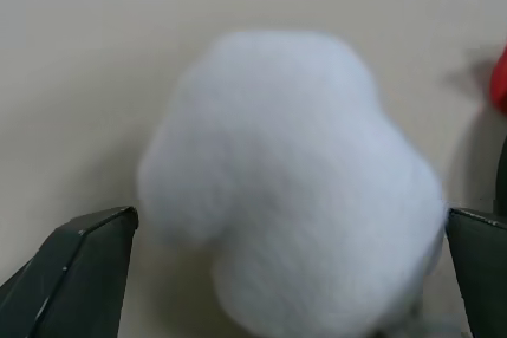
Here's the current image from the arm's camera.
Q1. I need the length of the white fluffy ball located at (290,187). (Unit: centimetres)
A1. 6.4 centimetres

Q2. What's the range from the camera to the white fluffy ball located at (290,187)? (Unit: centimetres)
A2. 7.8 centimetres

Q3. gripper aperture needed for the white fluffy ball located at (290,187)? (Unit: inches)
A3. 1.7 inches

